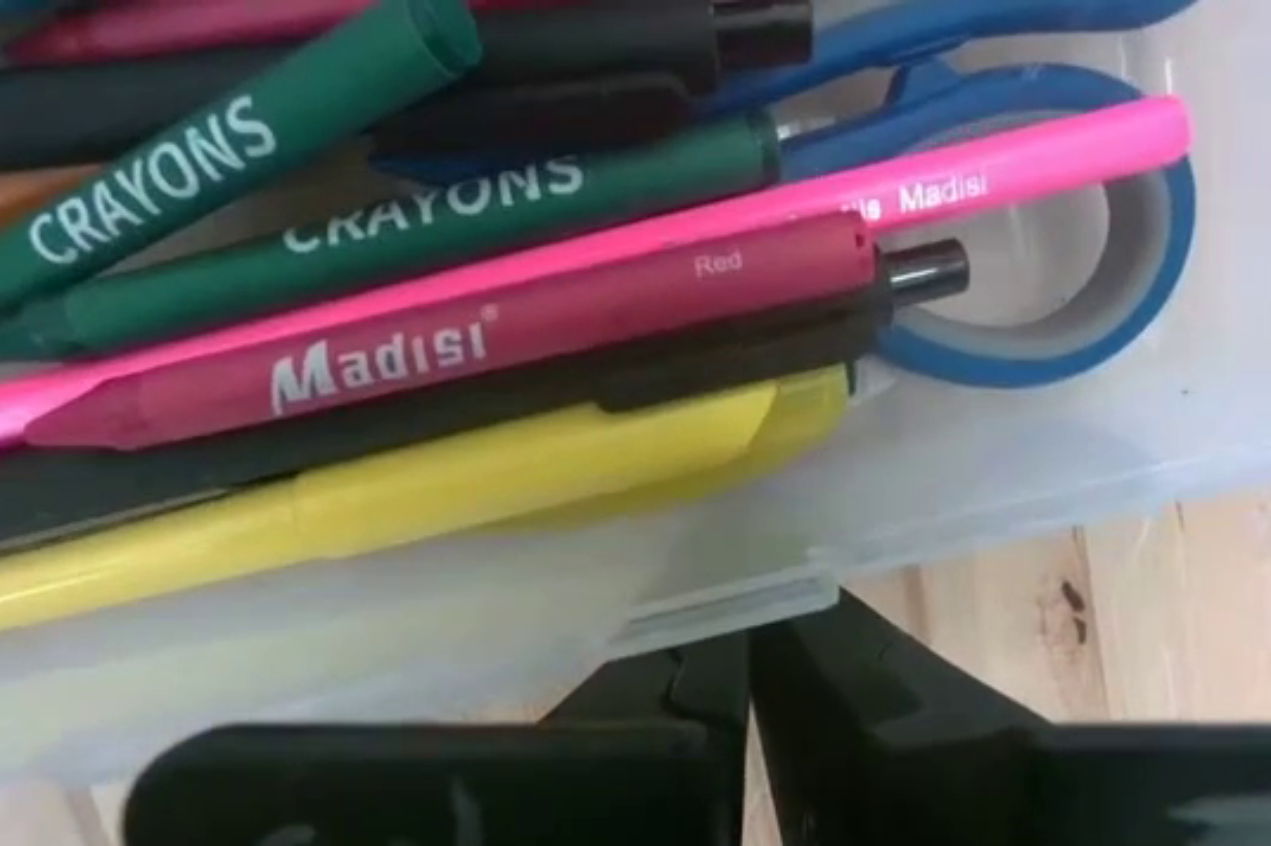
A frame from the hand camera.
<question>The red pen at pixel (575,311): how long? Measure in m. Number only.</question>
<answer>0.095</answer>
